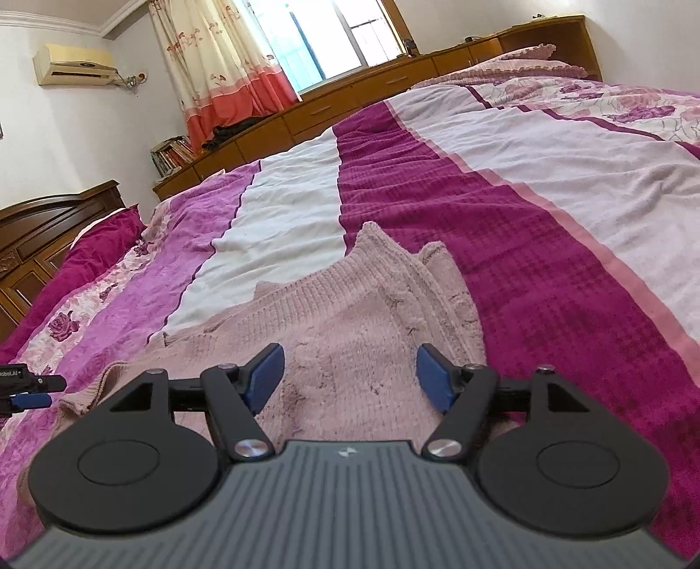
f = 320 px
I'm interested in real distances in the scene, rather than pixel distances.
need distance the spot at (184, 121) to the spot at (518, 18)
Round it.

around 291 cm

Camera distance of the spot at (434, 417)? Round it.

around 13 cm

Can you tell how far the spot at (460, 58) is from the camera? Round it.

around 185 cm

Would you say the spot at (184, 121) lies more than 100 cm from where the camera is? Answer yes or no.

yes

Looking at this photo, what's the depth of the spot at (518, 18)? Round it.

around 173 cm

